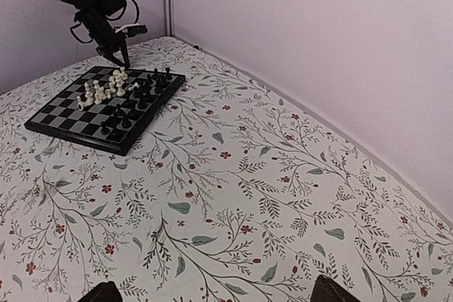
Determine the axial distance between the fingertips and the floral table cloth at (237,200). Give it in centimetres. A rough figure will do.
~25 cm
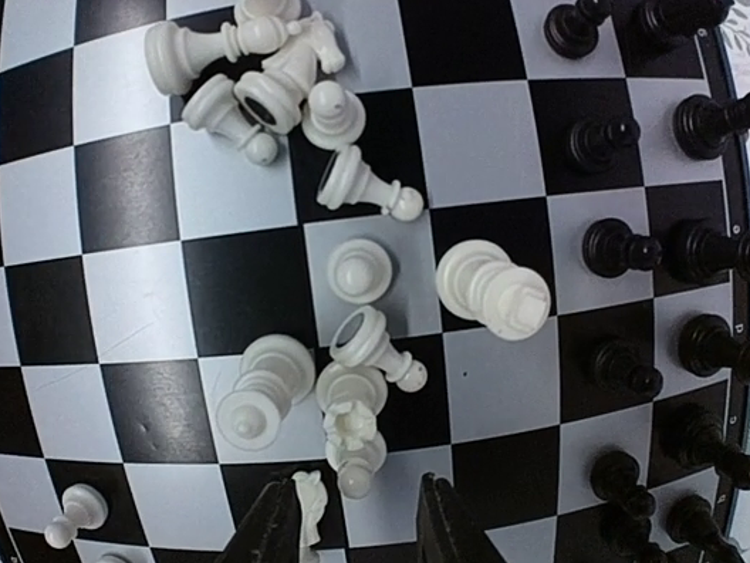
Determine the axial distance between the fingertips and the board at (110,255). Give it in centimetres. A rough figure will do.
~5 cm
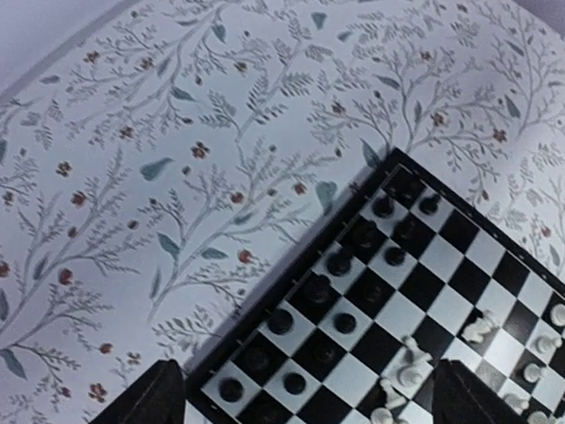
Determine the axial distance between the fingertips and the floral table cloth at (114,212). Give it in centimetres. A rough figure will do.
~22 cm
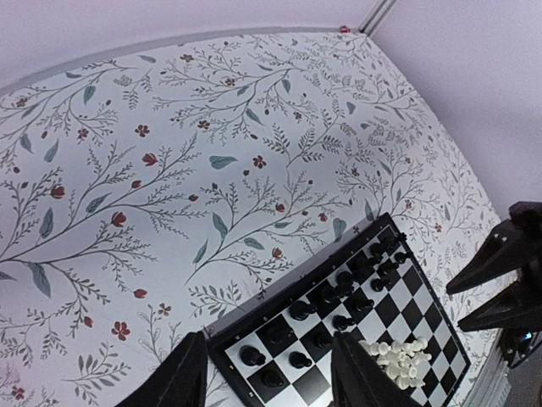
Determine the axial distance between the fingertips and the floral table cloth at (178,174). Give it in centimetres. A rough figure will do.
~22 cm
